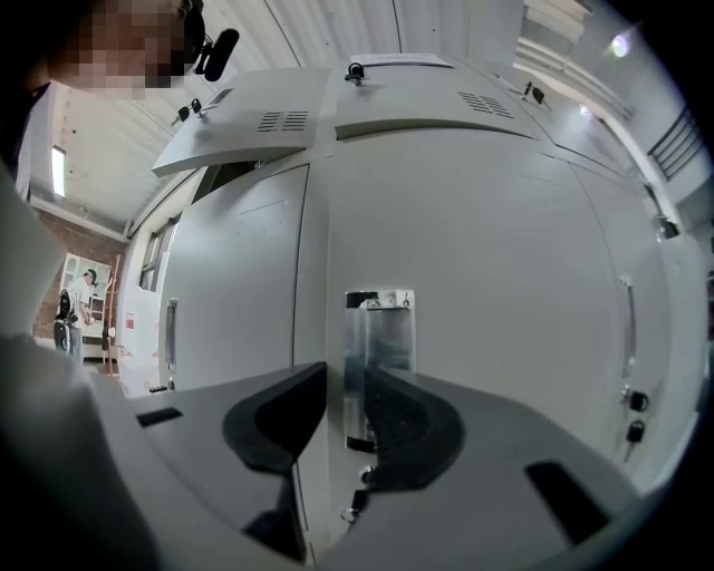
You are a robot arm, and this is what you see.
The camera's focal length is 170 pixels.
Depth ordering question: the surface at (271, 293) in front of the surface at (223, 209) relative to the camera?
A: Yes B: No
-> A: Yes
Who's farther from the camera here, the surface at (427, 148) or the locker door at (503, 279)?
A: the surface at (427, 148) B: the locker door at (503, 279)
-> A: the surface at (427, 148)
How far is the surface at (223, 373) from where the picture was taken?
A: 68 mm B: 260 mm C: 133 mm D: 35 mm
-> C: 133 mm
